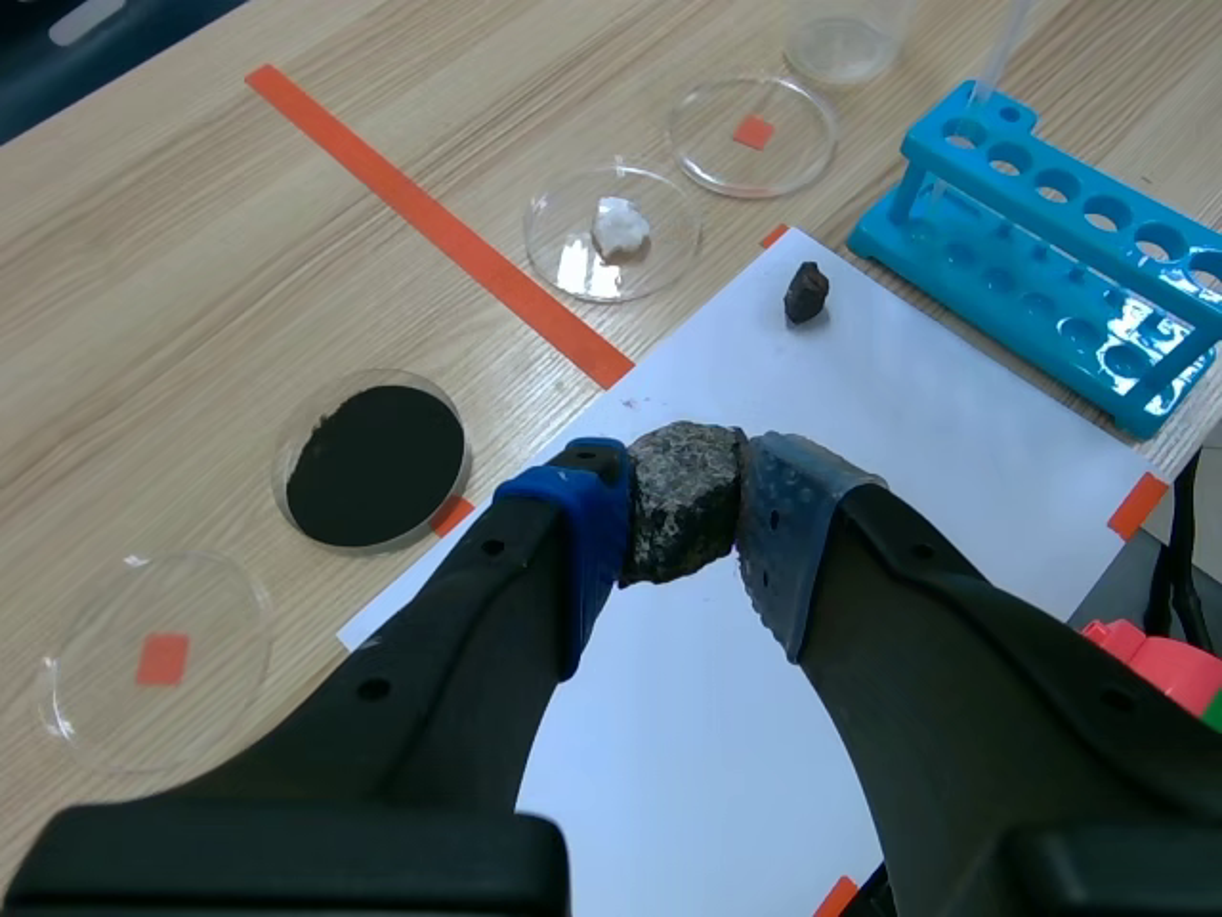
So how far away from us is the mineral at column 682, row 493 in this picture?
Its depth is about 5.4 inches.
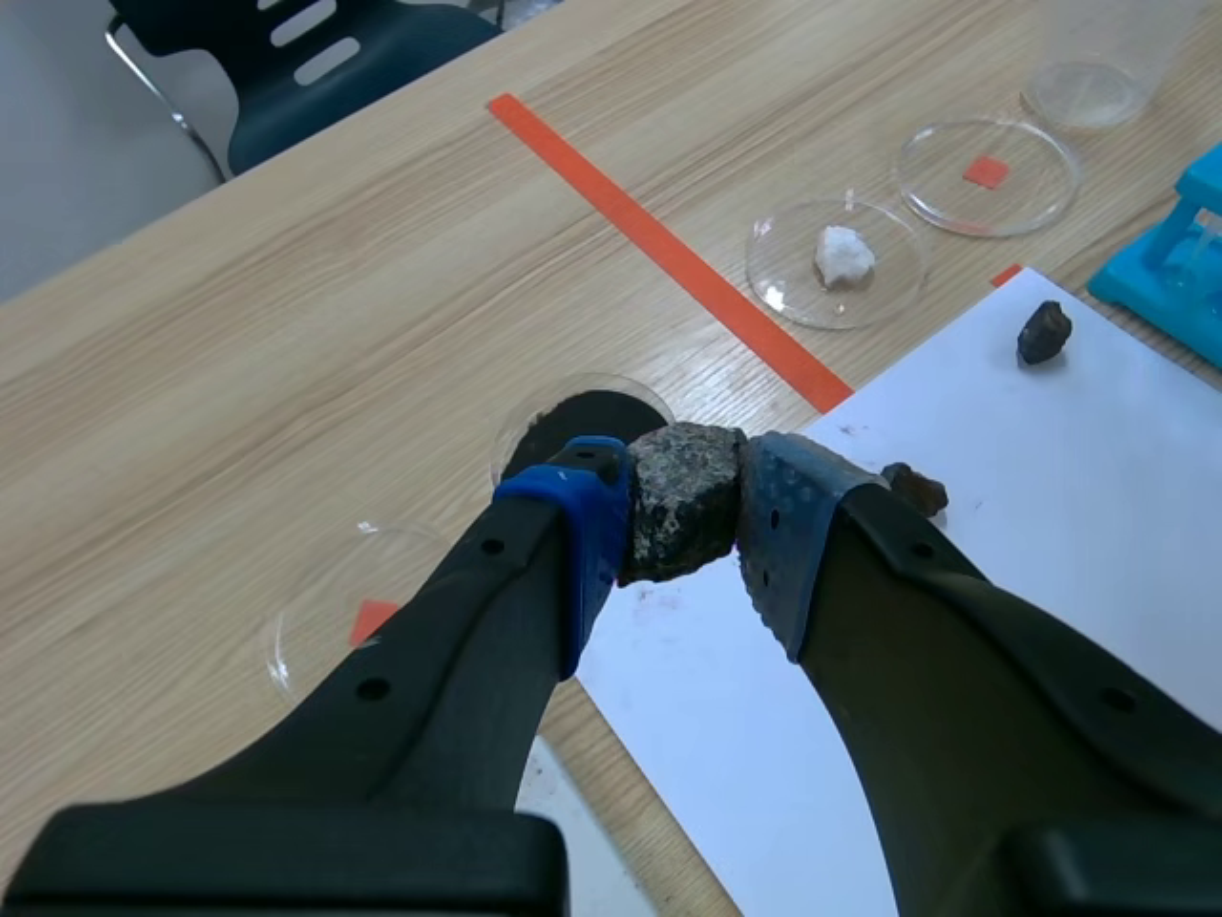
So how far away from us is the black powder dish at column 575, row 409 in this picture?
Its depth is about 14.1 inches.
